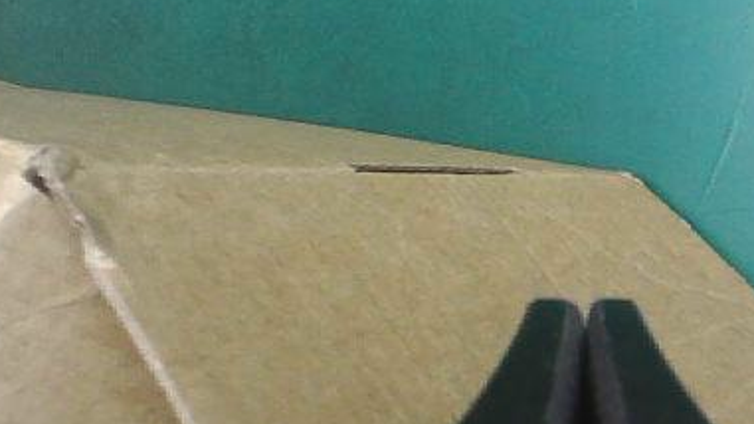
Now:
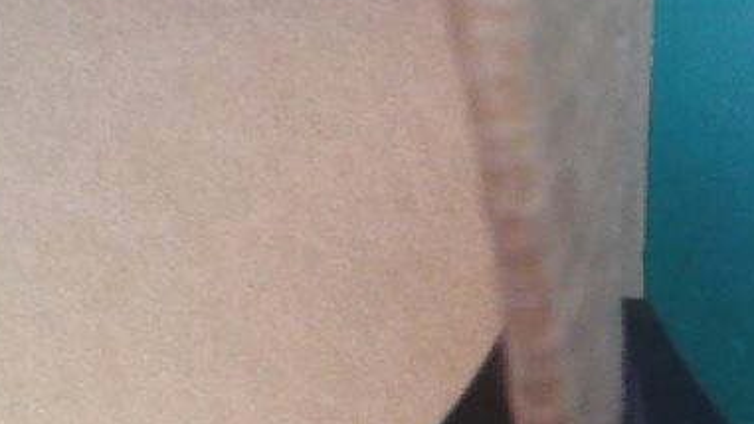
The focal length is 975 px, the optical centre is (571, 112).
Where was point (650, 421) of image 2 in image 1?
on the gripper
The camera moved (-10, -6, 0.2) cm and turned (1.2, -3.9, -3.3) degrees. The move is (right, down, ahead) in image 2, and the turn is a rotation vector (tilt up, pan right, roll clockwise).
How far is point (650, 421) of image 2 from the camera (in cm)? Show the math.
In image 1: it moves with the camera, so can't triangulate
Depth ≈ 8.9 cm
